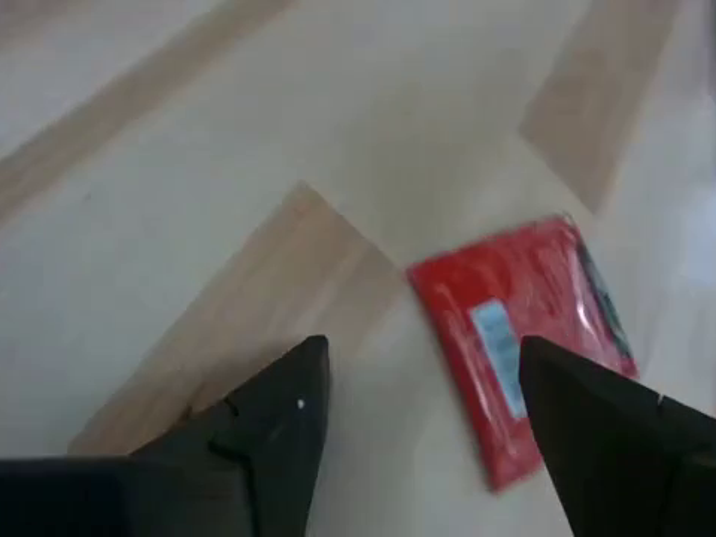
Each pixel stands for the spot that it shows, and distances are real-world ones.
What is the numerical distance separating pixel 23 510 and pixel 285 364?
0.055m

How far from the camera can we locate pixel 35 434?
0.277 feet

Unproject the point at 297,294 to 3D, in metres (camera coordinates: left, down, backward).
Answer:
(0.014, 0.006, -0.113)

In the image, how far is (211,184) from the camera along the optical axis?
0.110m

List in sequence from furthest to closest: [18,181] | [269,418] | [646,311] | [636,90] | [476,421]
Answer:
[636,90] > [646,311] > [476,421] > [18,181] > [269,418]

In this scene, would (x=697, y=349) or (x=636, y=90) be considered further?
(x=636, y=90)

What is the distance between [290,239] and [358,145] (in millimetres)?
35

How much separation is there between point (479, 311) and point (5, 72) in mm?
119

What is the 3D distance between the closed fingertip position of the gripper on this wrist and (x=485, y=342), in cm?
2.9

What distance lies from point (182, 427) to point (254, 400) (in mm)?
11

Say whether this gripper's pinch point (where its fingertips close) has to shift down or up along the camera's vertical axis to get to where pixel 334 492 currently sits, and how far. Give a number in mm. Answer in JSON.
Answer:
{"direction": "down", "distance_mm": 30}

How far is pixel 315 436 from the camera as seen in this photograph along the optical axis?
0.092 m

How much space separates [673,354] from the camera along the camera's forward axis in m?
0.178

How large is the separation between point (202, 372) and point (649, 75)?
239mm

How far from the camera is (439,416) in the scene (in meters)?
0.123

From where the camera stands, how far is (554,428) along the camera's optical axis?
88mm

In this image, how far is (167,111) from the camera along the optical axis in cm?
10.9

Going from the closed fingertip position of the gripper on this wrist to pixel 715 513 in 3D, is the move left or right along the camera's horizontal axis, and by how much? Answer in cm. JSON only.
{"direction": "right", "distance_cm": 2.4}

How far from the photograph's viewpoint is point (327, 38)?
136mm

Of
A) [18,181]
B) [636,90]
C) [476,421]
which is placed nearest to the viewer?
[18,181]

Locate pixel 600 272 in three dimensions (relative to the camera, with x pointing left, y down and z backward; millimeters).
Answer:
(-86, 1, -168)

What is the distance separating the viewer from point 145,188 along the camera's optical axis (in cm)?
10.3

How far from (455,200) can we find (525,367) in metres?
0.060

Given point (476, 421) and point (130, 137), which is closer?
point (130, 137)

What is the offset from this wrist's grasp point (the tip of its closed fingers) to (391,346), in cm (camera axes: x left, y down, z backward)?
(0.7, 0.0, -1.3)

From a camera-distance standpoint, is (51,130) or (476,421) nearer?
(51,130)

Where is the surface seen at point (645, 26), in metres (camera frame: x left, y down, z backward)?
(-0.142, -0.120, -0.233)
